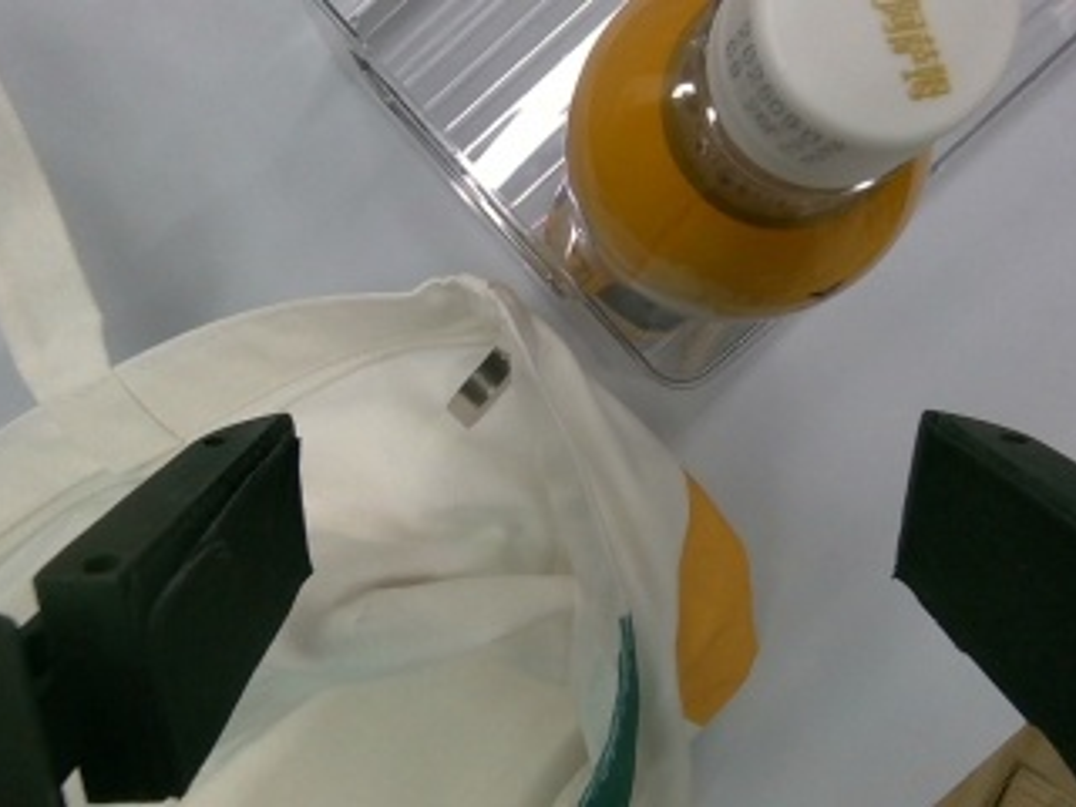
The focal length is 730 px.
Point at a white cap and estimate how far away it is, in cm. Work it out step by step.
Position in the image: (845, 75)
Edge pixels: (714, 94), (986, 94)
Size in pixels = 986 - 714 = 272 px
Physical size: about 2.8 cm
Depth = focal length * physical size / size in pixels = 730 * 2.8 / 272 = 7.5 cm
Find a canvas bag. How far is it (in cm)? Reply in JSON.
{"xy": [512, 647], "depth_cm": 17.9}
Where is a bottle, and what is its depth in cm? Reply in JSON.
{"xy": [764, 109], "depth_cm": 8.1}
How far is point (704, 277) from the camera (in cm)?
11.3
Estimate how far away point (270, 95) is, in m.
0.24
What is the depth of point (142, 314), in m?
0.24
